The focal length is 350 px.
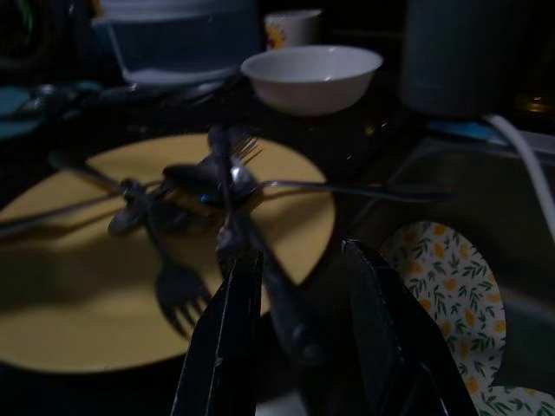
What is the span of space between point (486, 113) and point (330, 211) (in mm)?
265

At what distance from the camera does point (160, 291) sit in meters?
0.171

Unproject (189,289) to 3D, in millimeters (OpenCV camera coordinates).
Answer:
(-43, 44, 171)

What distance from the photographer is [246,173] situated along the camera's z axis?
25.0 centimetres

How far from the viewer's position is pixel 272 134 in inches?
13.62

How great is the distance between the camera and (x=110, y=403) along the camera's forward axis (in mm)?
142

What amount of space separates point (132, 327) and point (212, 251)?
58mm

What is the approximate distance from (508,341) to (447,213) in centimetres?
15.1

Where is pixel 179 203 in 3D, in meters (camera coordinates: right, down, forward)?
(-0.065, 0.002, 0.232)

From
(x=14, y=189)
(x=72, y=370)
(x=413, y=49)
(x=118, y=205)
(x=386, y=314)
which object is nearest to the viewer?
(x=386, y=314)

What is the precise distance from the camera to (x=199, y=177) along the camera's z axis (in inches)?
9.53

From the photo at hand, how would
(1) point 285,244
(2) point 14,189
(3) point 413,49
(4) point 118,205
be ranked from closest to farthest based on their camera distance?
(1) point 285,244, (4) point 118,205, (2) point 14,189, (3) point 413,49

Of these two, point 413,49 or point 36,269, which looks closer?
point 36,269

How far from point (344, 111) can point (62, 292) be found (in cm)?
31.6

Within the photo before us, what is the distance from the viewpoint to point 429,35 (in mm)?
340

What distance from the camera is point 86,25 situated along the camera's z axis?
53.9cm

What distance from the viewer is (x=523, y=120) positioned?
35.3 centimetres

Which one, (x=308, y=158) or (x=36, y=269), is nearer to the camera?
(x=36, y=269)

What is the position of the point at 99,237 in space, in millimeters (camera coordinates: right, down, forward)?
(-113, 24, 219)

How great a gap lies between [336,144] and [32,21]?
473 millimetres

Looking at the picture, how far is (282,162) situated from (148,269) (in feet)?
0.404

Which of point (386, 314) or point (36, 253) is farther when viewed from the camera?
point (36, 253)

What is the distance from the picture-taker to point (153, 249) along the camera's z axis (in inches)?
8.13
